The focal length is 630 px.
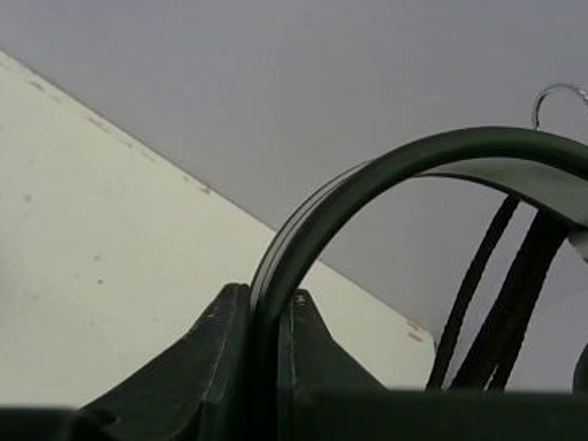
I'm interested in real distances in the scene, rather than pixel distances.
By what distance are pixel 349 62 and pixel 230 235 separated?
0.862 feet

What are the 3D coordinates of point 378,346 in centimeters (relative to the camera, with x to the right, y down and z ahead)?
(12.0, 17.8, 89.0)

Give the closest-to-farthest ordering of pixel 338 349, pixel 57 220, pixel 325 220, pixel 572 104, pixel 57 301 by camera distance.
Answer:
pixel 338 349 → pixel 325 220 → pixel 57 301 → pixel 57 220 → pixel 572 104

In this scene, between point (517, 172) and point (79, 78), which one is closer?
point (517, 172)

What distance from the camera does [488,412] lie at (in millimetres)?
35

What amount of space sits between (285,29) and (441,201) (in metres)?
0.300

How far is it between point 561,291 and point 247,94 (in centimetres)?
53.2

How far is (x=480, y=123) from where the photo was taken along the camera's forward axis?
70.7 centimetres

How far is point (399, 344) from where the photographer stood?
93.1 cm

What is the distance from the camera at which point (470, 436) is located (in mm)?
34

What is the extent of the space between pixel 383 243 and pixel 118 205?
1.178 feet

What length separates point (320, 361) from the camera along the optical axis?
3.83 inches

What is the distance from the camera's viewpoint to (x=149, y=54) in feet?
2.218

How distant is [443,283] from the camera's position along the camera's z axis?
2.979ft

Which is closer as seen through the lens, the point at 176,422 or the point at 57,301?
the point at 176,422

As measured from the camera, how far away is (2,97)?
25.69 inches

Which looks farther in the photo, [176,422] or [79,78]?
[79,78]

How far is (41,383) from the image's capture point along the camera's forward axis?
1.753ft

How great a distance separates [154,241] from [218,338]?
1.996 ft

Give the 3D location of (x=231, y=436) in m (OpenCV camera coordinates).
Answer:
(-0.009, 0.033, 0.095)

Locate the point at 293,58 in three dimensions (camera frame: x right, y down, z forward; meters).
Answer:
(-0.001, -0.170, 0.668)

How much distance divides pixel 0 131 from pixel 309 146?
1.098ft

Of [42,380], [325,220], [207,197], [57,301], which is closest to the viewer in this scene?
[325,220]
